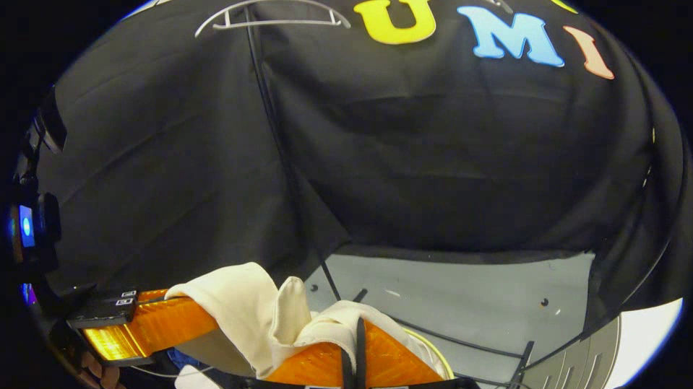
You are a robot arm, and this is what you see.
pixel (x=347, y=66) distance to camera (cm): 78.6
sensor-to-pixel (x=422, y=200) distance (cm): 101.0
pixel (x=293, y=61) depth value (cm): 79.6
distance camera to pixel (x=477, y=155) (cm): 79.8
pixel (x=551, y=260) z distance from camera (cm): 80.3
front-most of pixel (x=156, y=199), pixel (x=398, y=220): pixel (x=156, y=199)
